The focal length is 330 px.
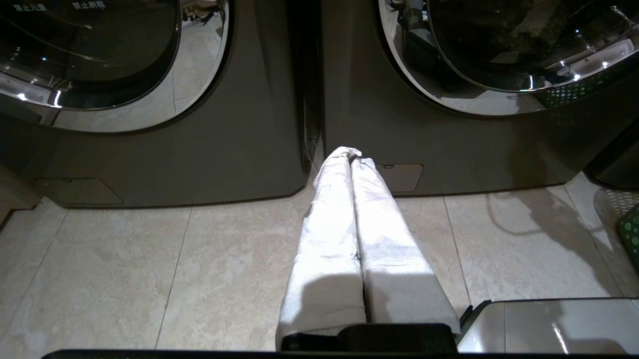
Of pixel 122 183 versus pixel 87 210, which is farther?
pixel 87 210

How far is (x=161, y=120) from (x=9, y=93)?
227mm

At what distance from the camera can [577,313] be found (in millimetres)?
278

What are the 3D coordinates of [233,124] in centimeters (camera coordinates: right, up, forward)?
(-17.2, 11.7, 63.0)

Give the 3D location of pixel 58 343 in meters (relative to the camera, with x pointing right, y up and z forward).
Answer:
(-0.561, -0.340, 0.675)

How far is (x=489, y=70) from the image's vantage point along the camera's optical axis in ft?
1.77

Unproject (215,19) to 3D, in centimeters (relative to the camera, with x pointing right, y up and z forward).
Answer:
(-14.9, 23.5, 45.2)

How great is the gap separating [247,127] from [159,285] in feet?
1.41

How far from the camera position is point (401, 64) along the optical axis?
51.6 cm

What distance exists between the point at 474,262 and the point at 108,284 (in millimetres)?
860

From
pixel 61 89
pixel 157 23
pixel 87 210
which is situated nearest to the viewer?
pixel 157 23

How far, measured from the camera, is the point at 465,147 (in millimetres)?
693

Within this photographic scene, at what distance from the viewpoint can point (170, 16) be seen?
0.45 metres

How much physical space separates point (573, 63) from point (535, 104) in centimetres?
8.4

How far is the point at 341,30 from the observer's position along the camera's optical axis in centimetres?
48.8

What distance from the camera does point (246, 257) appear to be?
0.78 meters

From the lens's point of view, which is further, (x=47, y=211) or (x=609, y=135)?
(x=47, y=211)

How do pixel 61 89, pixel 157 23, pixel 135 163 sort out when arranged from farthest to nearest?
1. pixel 135 163
2. pixel 61 89
3. pixel 157 23

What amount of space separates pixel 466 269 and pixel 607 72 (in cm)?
46.1

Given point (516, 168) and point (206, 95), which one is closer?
point (206, 95)

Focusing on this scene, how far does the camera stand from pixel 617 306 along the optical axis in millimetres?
280

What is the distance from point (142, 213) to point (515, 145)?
3.065 feet

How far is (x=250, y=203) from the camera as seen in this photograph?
0.87 metres
